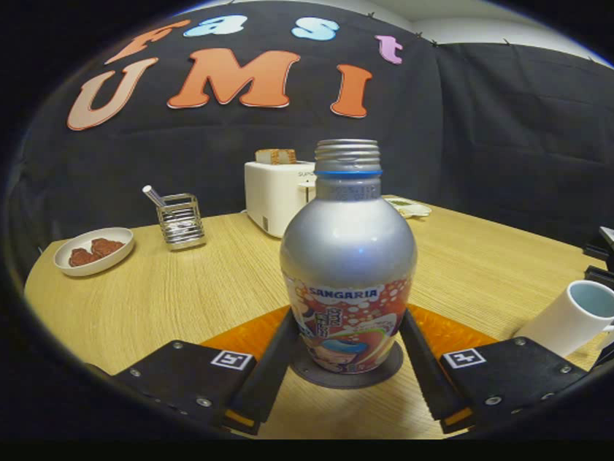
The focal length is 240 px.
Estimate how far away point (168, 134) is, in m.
0.40
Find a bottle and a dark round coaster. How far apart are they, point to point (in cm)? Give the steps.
Bottle: pixel (347, 240), depth ≈ 9.0 cm
Dark round coaster: pixel (344, 381), depth ≈ 13.0 cm
Gap across the image ≈ 11.5 cm
Depth gap = 13.0 - 9.0 = 4.0 cm
Total distance = √(gap across the image² + depth gap²) = √(11.5² + 4.0²) = 12.2 cm
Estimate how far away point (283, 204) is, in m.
0.38
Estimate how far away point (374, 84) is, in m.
0.59
